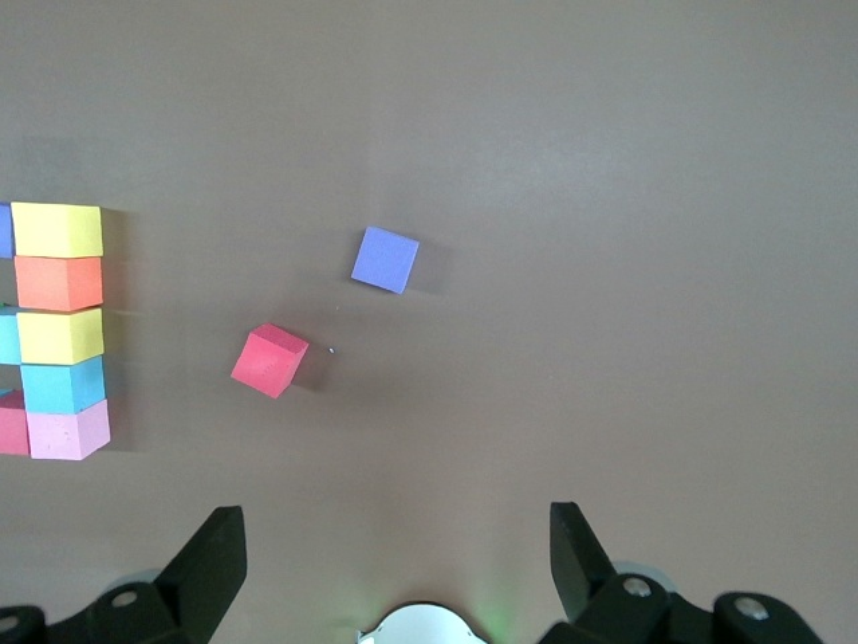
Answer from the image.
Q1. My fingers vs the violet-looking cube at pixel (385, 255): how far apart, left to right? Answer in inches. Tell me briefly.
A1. I'd say 1.5 inches left.

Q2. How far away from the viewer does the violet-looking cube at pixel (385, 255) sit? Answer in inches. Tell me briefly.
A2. Its depth is about 22.8 inches.

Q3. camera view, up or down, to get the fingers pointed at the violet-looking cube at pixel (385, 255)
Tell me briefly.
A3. Shift up, then it points at the violet-looking cube at pixel (385, 255).

